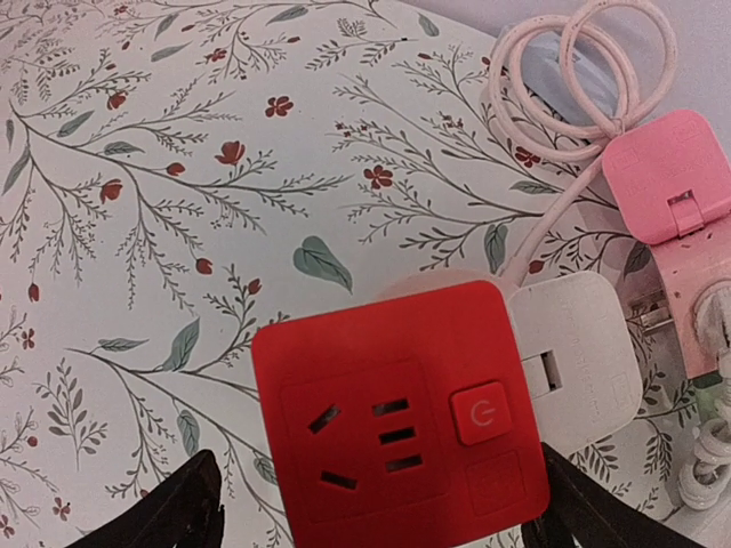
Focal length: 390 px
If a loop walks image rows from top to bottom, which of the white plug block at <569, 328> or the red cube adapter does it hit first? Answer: The white plug block
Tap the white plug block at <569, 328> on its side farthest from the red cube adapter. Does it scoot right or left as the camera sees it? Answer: Left
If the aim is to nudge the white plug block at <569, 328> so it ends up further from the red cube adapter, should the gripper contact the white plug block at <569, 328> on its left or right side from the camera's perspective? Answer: Left
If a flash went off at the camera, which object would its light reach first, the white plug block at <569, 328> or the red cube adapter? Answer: The red cube adapter
